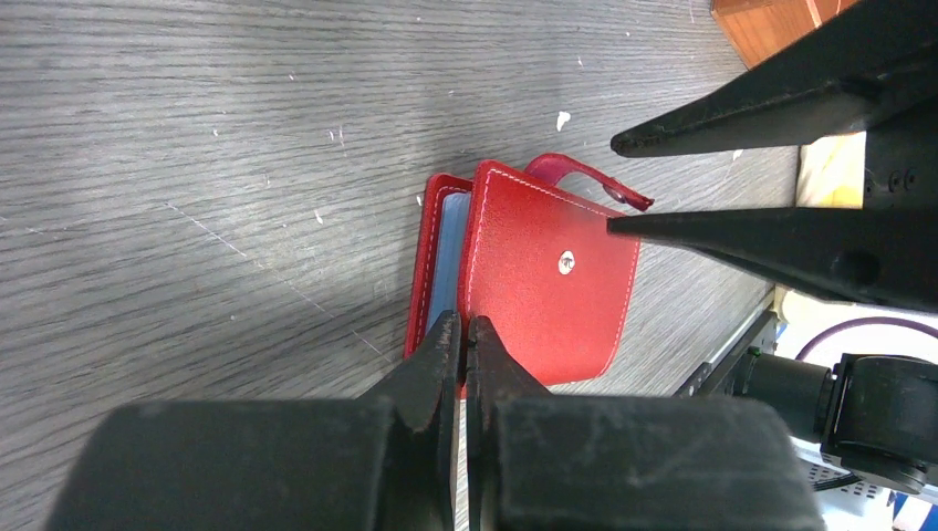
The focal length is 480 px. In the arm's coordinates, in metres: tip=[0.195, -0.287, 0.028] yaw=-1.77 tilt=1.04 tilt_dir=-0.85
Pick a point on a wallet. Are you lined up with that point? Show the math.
Wallet: pixel (522, 264)
Going straight down, the gripper lands at: (427, 318)
Offset right in the picture ≈ 0.021 m
Offset up in the picture ≈ 0.017 m
Picture right, in the arm's axes = (cos(yaw), sin(yaw)) = (cos(-1.77), sin(-1.77)) = (-0.198, -0.980)
Picture up, in the arm's axes = (-sin(yaw), cos(yaw)) = (0.980, -0.198)
Move = offset right × picture right + offset up × picture up = 0.021 × (-0.198, -0.980) + 0.017 × (0.980, -0.198) = (0.013, -0.024) m
Target = tip + move = (0.195, -0.287) + (0.013, -0.024) = (0.208, -0.311) m
Distance to move = √(0.013² + (-0.024)²) = 0.027 m
Lined up (within 0.02 m)? 0.027 ≥ 0.02, so no
